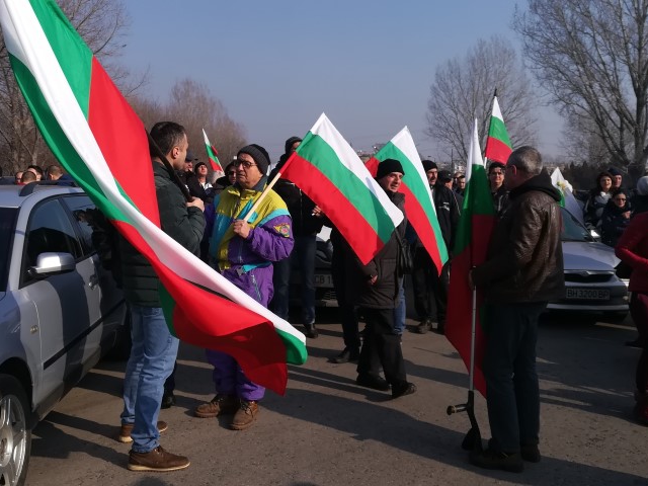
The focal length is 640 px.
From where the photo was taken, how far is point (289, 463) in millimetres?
4033

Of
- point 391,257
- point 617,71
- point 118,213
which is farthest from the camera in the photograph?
point 617,71

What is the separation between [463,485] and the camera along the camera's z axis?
381cm

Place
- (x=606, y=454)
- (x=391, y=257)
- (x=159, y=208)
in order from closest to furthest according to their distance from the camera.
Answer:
(x=159, y=208)
(x=606, y=454)
(x=391, y=257)

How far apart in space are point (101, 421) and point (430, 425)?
7.92 feet

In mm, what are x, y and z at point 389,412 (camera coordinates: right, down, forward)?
(500, 1307, 4963)

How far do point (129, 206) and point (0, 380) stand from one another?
45.1 inches

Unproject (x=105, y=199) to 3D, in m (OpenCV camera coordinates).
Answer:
(-1.06, -0.21, 3.04)

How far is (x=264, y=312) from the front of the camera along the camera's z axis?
3.21 metres

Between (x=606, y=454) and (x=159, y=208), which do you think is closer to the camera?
(x=159, y=208)

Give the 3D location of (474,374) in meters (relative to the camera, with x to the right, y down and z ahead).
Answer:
(1.02, 0.89, 4.42)

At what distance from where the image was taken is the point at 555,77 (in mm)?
29030

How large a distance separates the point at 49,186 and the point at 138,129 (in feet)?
6.51

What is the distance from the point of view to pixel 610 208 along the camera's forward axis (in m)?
10.3

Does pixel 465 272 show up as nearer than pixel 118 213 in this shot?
No

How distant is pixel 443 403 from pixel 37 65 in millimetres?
3887

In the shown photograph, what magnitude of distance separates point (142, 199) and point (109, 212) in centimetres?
25

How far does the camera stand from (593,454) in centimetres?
431

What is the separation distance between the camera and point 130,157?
10.9 ft

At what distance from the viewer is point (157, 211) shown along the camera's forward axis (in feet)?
11.1

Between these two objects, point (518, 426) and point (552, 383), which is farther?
point (552, 383)

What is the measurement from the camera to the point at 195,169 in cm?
1106

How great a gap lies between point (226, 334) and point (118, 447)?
163 cm
